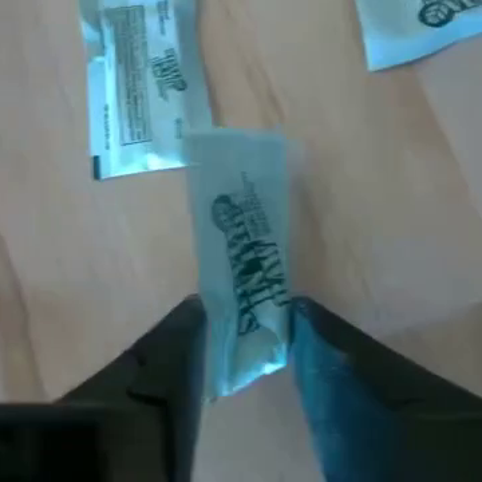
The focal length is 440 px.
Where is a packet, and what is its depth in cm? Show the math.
Location: (147, 91)
Opposite edges: (89, 89), (204, 80)
Apparent span = √((204 - 89)² + (89 - 80)²) = 115 px
Real span ≈ 3.2 cm
Depth = focal length · real span / apparent span = 440 · 3.2 / 115 = 12.2 cm
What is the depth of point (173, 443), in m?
0.066
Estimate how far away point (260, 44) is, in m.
0.121
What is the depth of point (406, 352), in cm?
10.7
